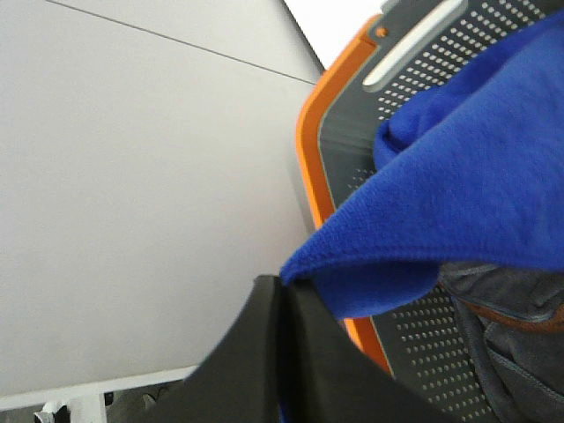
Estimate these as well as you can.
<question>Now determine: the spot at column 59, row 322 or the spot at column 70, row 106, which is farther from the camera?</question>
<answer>the spot at column 70, row 106</answer>
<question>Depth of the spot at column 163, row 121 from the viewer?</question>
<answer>about 41.2 centimetres</answer>
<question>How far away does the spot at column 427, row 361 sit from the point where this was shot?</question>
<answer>about 40.3 centimetres</answer>
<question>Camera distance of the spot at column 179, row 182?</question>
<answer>about 38.7 centimetres</answer>
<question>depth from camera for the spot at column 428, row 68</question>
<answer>about 43.1 centimetres</answer>
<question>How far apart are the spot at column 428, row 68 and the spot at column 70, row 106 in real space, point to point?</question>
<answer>about 32.7 centimetres</answer>
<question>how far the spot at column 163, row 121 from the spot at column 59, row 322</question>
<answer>about 21.1 centimetres</answer>
